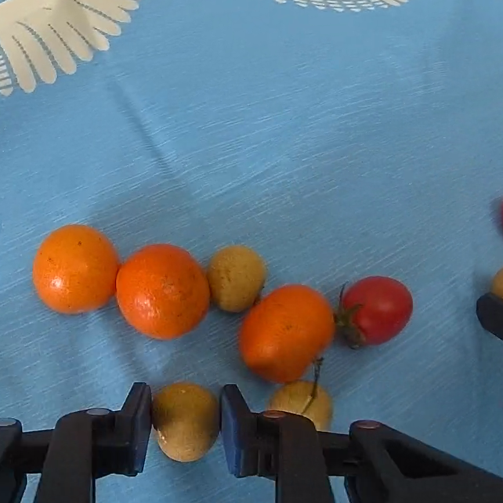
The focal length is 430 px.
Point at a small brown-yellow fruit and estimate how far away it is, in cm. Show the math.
Pixel: (185, 411)
Opposite edges: (185, 382), (185, 462)
Apparent size = 462 - 382 = 80 px
True size ≈ 2.6 cm
Depth = focal length · true size / apparent size = 430 · 2.6 / 80 = 14.0 cm
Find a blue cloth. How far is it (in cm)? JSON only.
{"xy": [320, 99], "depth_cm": 22.0}
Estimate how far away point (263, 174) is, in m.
0.20
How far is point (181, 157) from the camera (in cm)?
20.4
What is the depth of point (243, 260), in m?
0.17
